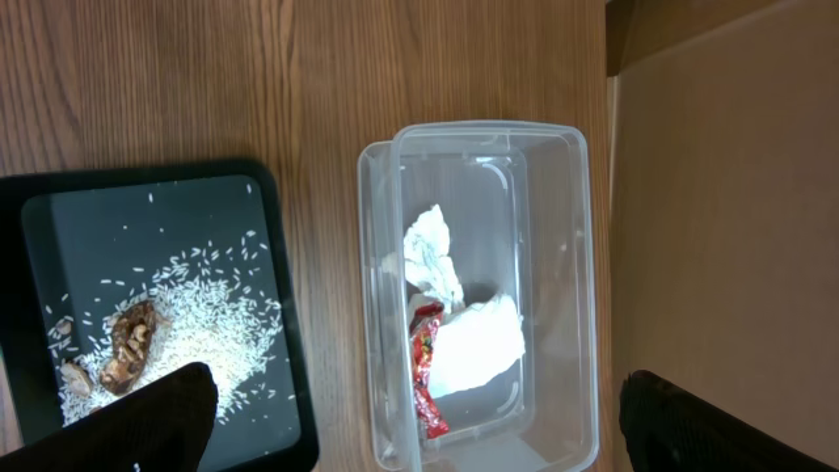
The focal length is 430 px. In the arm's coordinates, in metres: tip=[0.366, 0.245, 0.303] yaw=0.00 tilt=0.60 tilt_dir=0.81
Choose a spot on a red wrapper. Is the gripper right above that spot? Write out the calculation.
Red wrapper: at (429, 314)
Spot straight below the gripper: (269, 263)
Gap right in the picture: about 0.128 m
Gap up in the picture: about -0.044 m
Picture right, in the arm's axes = (cos(yaw), sin(yaw)) = (cos(0.00), sin(0.00)) = (1.000, 0.000)
Picture up, in the arm's axes = (-sin(yaw), cos(yaw)) = (0.000, 1.000)
Move = gap right * picture right + gap up * picture up = 0.128 * (1.000, 0.000) + (-0.044) * (0.000, 1.000) = (0.128, -0.044) m
Goal = tip + move = (0.366, 0.245) + (0.128, -0.044) = (0.494, 0.201) m
Length of the move = sqrt(0.128^2 + (-0.044)^2) = 0.135 m
Lined up (within 0.02 m)? 0.135 >= 0.02, so no
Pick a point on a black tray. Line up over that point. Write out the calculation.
Black tray: at (88, 220)
Spot straight below the gripper: (269, 263)
Gap right in the picture: about -0.131 m
Gap up in the picture: about 0.035 m
Picture right, in the arm's axes = (cos(yaw), sin(yaw)) = (cos(0.00), sin(0.00)) = (1.000, 0.000)
Picture up, in the arm's axes = (-sin(yaw), cos(yaw)) = (0.000, 1.000)
Move = gap right * picture right + gap up * picture up = -0.131 * (1.000, 0.000) + 0.035 * (0.000, 1.000) = (-0.131, 0.035) m
Goal = tip + move = (0.366, 0.245) + (-0.131, 0.035) = (0.235, 0.280) m
Length of the move = sqrt((-0.131)^2 + 0.035^2) = 0.136 m
Already lined up (within 0.02 m)? 0.136 >= 0.02, so no
